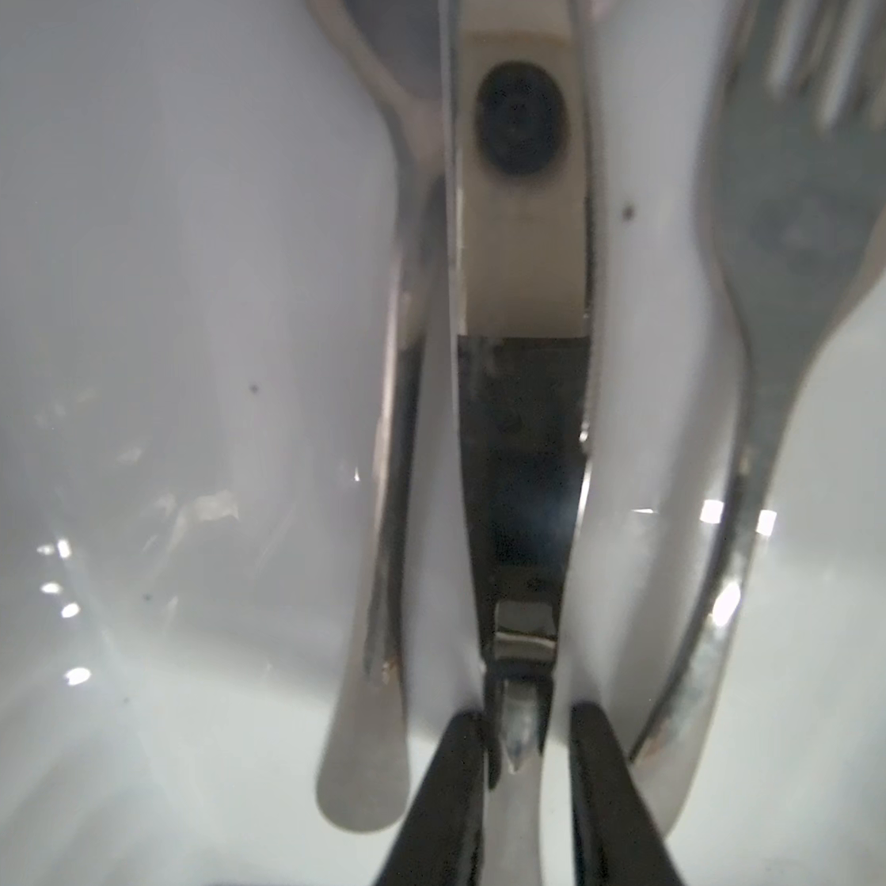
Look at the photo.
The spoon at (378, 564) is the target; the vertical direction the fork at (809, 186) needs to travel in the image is down.
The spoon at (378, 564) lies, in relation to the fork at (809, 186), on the left side of it in the image.
